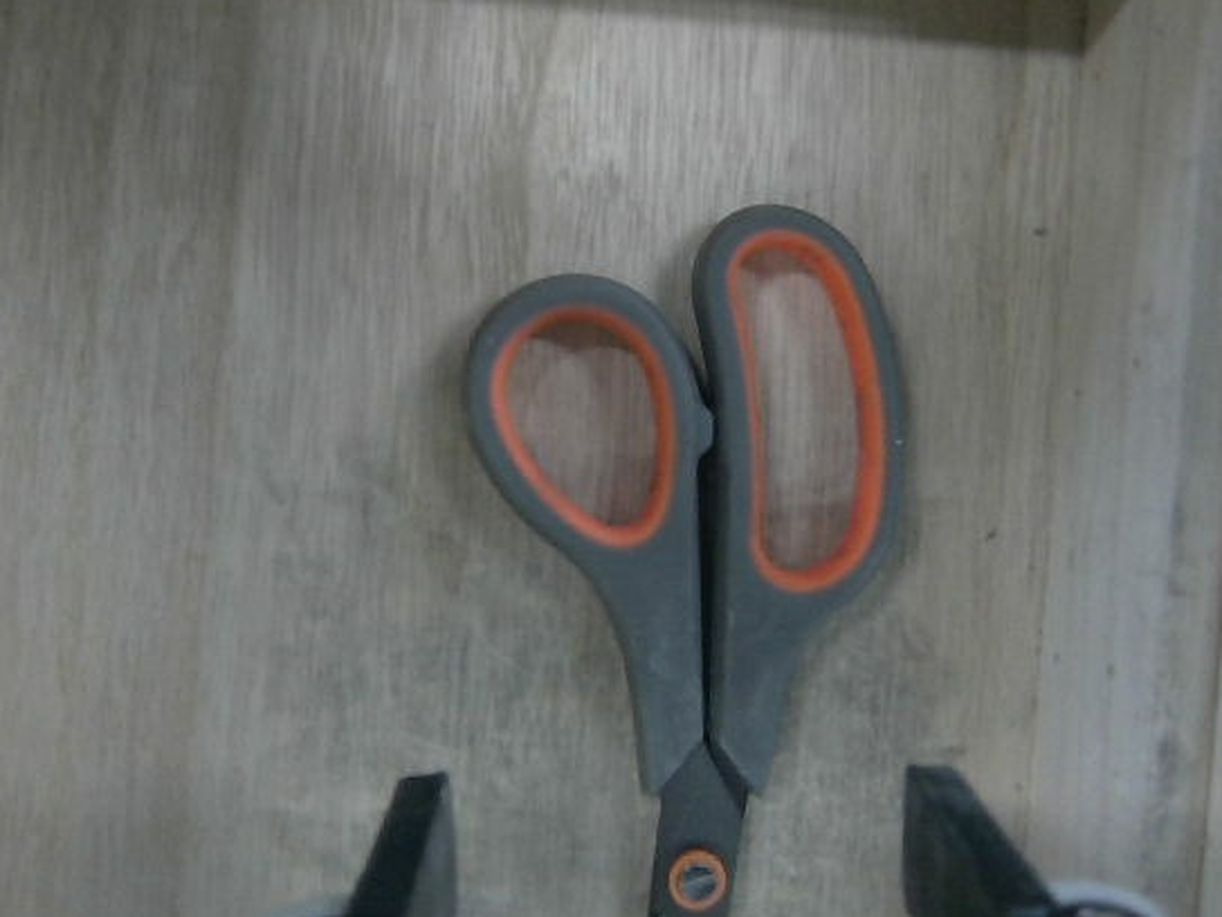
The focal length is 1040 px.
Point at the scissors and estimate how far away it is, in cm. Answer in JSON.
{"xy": [715, 619], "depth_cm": 18.4}
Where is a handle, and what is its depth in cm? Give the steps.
Location: (769, 603)
Endpoints: (713, 498), (899, 491)
Apparent span = √((899 − 713)² + (498 − 491)²) = 186 px
Real span ≈ 3.5 cm
Distance from the camera = focal length × real span ÷ apparent span = 1040 × 3.5 ÷ 186 = 19.6 cm
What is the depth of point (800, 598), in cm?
18.5
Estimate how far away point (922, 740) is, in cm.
19.6
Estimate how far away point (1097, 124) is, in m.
0.19
